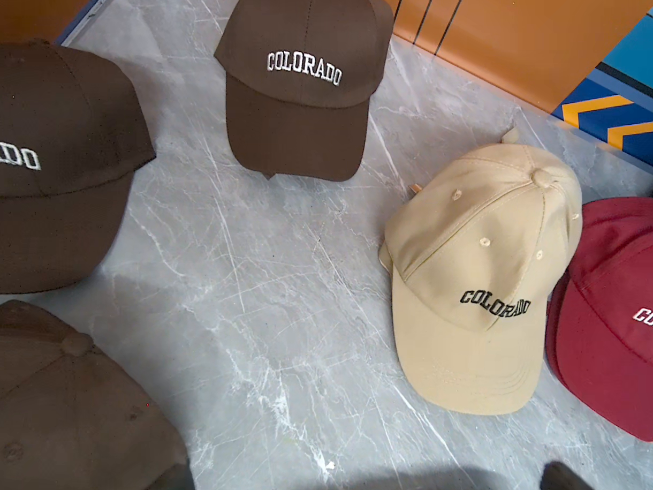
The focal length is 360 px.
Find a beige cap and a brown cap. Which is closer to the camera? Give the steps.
Beige cap: pixel (483, 239), depth ≈ 30.7 cm
Brown cap: pixel (301, 54), depth ≈ 35.9 cm
Comparison: 30.7 < 35.9
Answer: beige cap
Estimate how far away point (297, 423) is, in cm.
33.4
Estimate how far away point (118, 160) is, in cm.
34.1
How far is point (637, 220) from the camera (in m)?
0.403
